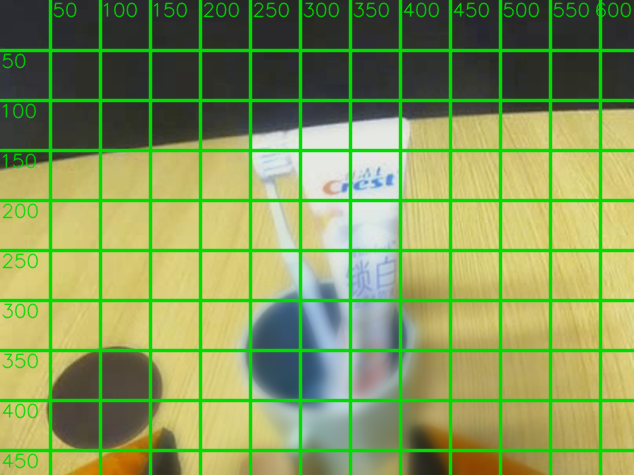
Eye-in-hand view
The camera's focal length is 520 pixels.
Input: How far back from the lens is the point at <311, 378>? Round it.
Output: approx. 27 centimeters
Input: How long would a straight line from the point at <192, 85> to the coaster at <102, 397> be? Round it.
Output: approx. 35 centimeters
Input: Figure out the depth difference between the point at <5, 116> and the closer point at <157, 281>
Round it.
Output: approx. 13 centimeters
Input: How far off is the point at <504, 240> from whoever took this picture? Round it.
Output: approx. 37 centimeters
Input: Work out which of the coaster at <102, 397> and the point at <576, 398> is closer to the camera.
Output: the point at <576, 398>
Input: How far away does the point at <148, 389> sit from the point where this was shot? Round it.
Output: approx. 31 centimeters
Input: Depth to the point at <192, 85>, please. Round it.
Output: approx. 48 centimeters
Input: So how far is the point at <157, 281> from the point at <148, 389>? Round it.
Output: approx. 12 centimeters
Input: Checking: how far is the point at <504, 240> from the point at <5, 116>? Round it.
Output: approx. 58 centimeters
